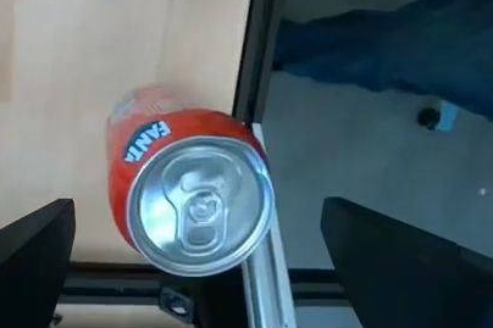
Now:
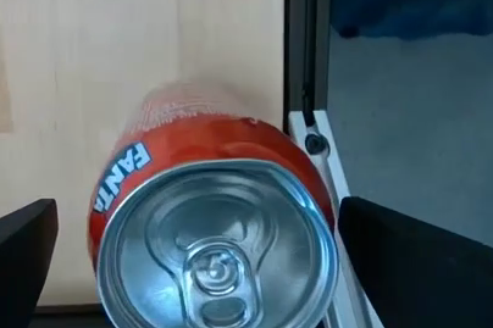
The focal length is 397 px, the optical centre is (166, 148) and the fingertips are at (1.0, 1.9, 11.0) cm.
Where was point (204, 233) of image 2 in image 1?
[198, 182]
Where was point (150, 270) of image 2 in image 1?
[161, 204]
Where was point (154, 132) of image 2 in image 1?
[170, 115]
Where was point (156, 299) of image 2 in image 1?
[160, 225]
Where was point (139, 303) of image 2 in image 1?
[149, 228]
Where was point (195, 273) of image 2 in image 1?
[189, 208]
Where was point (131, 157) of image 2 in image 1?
[156, 129]
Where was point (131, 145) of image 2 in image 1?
[154, 122]
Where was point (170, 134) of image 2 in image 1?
[183, 117]
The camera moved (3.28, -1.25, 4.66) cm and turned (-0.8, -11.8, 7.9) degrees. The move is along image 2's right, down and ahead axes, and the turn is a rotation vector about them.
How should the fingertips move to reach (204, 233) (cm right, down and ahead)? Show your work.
Match in image 1: (198, 182)
Lens distortion: small
Corrected for the turn = (198, 182) rotated by (0.8, 11.8, -7.9) degrees = (287, 167)
Parallax in x = 287 − 204 = 83 px
Pixels from centre = 287 − 166 = 121 px
Depth = (focal length × move right − pixels from centre × move ahead) ÷ parallax = (397 × 3.28 − 121 × 4.66) ÷ 83 = (1302.16 − 563.86) ÷ 83 = 738.3 ÷ 83 = 8.9 cm
Right of the camera = (x − centre x) × depth ÷ focal length = (204 − 166) × 8.9 ÷ 397 = 0.9 cm
Down from the camera = (y − centre y) × depth ÷ focal length = (233 − 148) × 8.9 ÷ 397 = 1.9 cm
Offset = (right, down, depth) − fingertips = (0.9, 1.9, 8.9) − (1.0, 1.9, 11.0) = (-0.1, 0.0, -2.1) cm
Would closing now pinch that exact spot? yes
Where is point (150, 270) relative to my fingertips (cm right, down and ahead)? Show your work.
Match in image 1: (161, 204)
Lens distortion: small
Corrected for the turn = (161, 204) rotated by (0.8, 11.8, -7.9) degrees = (251, 194)
Parallax in x = 251 − 150 = 101 px
Pixels from centre = 251 − 166 = 85 px
Depth = (focal length × move right − pixels from centre × move ahead) ÷ parallax = (397 × 3.28 − 85 × 4.66) ÷ 101 = (1302.16 − 396.1) ÷ 101 = 906.06 ÷ 101 = 9.0 cm
Right of the camera = (x − centre x) × depth ÷ focal length = (150 − 166) × 9.0 ÷ 397 = -0.4 cm
Down from the camera = (y − centre y) × depth ÷ focal length = (270 − 148) × 9.0 ÷ 397 = 2.8 cm
Offset = (right, down, depth) − fingertips = (-0.4, 2.8, 9.0) − (1.0, 1.9, 11.0) = (-1.4, 0.9, -2.0) cm
Would closing now pinch that exact spot? yes
